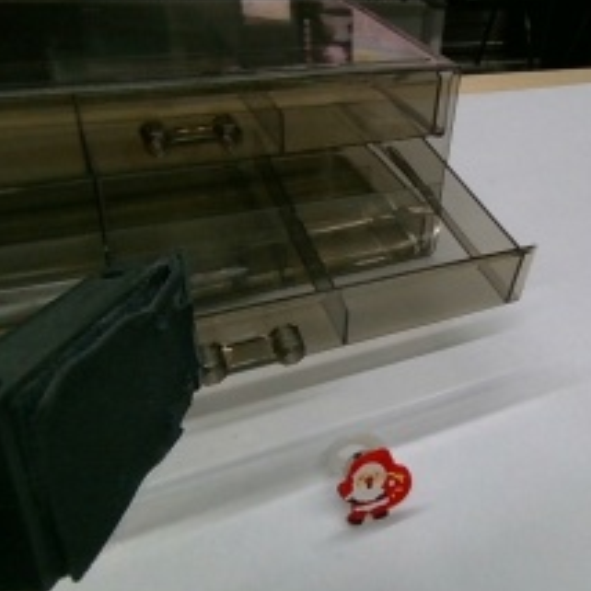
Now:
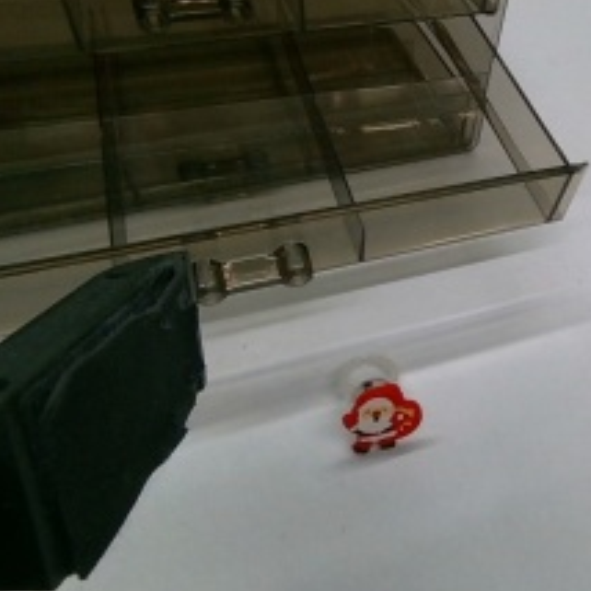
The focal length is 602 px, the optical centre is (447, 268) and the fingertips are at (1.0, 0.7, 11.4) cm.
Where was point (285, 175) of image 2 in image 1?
[262, 283]
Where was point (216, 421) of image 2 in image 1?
[212, 507]
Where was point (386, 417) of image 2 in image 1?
[378, 483]
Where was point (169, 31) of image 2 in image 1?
[166, 159]
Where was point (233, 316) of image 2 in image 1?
[223, 409]
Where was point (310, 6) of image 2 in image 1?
[288, 132]
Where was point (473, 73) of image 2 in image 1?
[427, 185]
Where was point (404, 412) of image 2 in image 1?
[395, 478]
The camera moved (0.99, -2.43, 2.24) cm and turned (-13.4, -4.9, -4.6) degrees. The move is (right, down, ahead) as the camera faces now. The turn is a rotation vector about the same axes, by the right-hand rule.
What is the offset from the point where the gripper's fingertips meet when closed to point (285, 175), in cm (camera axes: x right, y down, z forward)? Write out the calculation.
Same point in image 1: (262, 283)
Lens distortion: small
Without the rotation = (262, 283) rotated by (13.4, 4.9, 4.6) degrees = (319, 129)
Parallax in y = 129 − 175 = -46 px
Pixels from centre = 129 − 268 = -139 px
Depth = (focal length × move down − pixels from centre × move ahead) / parallax = (602 × (-2.43) − (-139) × 2.24) / (-46) = (-1462.86 − (-311.36)) / (-46) = -1151.5 / (-46) = 25.0 cm
Right of the camera = (x − centre x) × depth / focal length = (285 − 447) × 25.0 / 602 = -6.7 cm
Down from the camera = (y − centre y) × depth / focal length = (175 − 268) × 25.0 / 602 = -3.9 cm
From the fingertips = (right, down, depth) − fingertips = (-6.7, -3.9, 25.0) − (1.0, 0.7, 11.4) = (-7.7, -4.6, 13.6) cm
Would closing now pinch that exact spot? no
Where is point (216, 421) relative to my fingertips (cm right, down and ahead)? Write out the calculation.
Same point in image 1: (212, 507)
Lens distortion: small
Without the rotation = (212, 507) rotated by (13.4, 4.9, 4.6) degrees = (270, 335)
Parallax in y = 335 − 421 = -86 px
Pixels from centre = 335 − 268 = 67 px
Depth = (focal length × move down − pixels from centre × move ahead) / parallax = (602 × (-2.43) − 67 × 2.24) / (-86) = (-1462.86 − 150.08) / (-86) = -1612.94 / (-86) = 18.8 cm
Right of the camera = (x − centre x) × depth / focal length = (216 − 447) × 18.8 / 602 = -7.2 cm
Down from the camera = (y − centre y) × depth / focal length = (421 − 268) × 18.8 / 602 = 4.8 cm
From the fingertips = (right, down, depth) − fingertips = (-7.2, 4.8, 18.8) − (1.0, 0.7, 11.4) = (-8.2, 4.1, 7.4) cm
Would closing now pinch that exact spot? no
